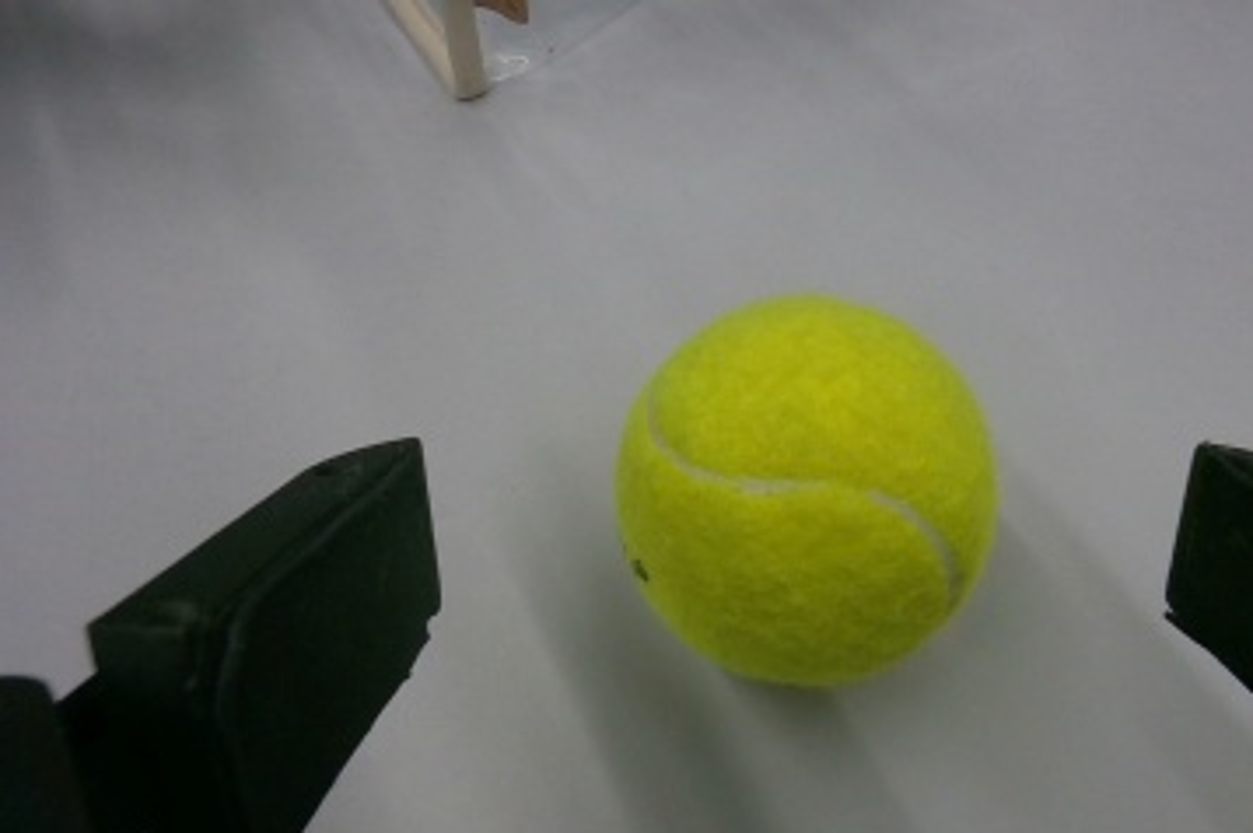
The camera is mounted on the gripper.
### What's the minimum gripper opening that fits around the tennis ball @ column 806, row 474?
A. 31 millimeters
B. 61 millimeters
B

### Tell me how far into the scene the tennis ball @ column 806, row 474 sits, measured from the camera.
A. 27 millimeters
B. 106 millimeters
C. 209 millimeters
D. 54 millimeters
B

